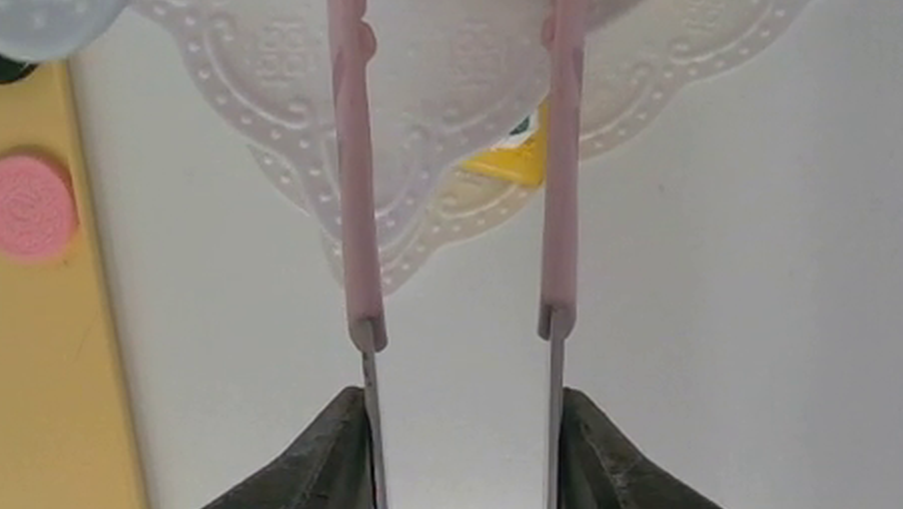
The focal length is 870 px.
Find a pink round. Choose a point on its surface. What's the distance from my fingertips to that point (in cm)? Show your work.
Where the fingertips would meet: pixel (464, 403), depth ≈ 14.9 cm
Pink round: pixel (27, 203), depth ≈ 35.7 cm
Forward = object depth − fingertip depth = 35.7 − 14.9 = 20.8 cm
Right of the fingertips ≈ -18.4 cm
Down from the fingertips ≈ -5.9 cm
Distance = √(forward² + right² + down²) = √(20.8² + (-18.4)² + (-5.9)²) = 28.4 cm
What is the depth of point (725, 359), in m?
0.352
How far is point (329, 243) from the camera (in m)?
0.352
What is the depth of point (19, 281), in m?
0.367
